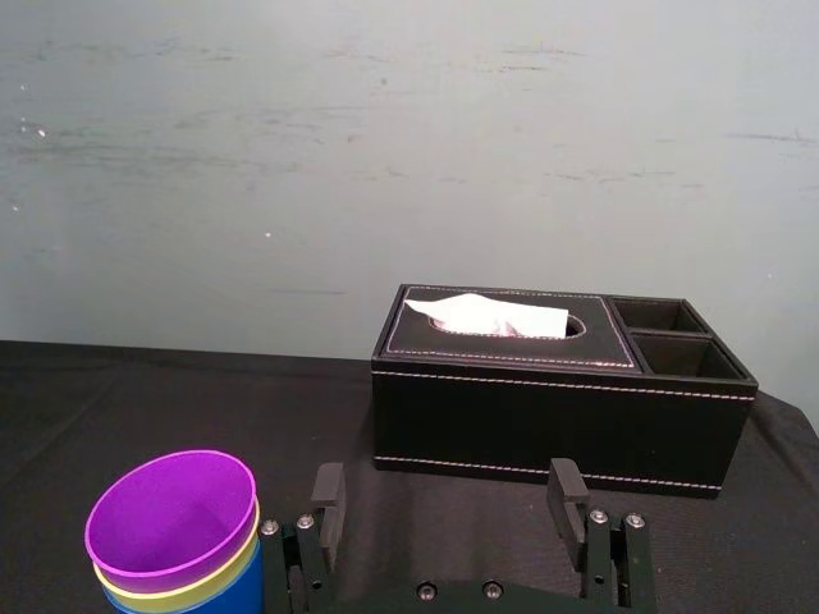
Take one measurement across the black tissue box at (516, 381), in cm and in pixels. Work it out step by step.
True size ≈ 23.5 cm
Opposite edges: (373, 369), (750, 403)
Apparent size = sqrt((750 - 373)^2 + (403 - 369)^2) = 379 px
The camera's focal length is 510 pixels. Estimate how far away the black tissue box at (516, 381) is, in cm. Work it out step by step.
Depth = focal length * true size / apparent size = 510 * 23.5 / 379 = 31.6 cm
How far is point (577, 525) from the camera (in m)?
0.152
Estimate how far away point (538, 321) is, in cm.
35.7
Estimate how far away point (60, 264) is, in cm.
79.4
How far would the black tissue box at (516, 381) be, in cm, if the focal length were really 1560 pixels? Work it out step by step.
Depth = focal length * true size / apparent size = 1560 * 23.5 / 379 = 96.7 cm
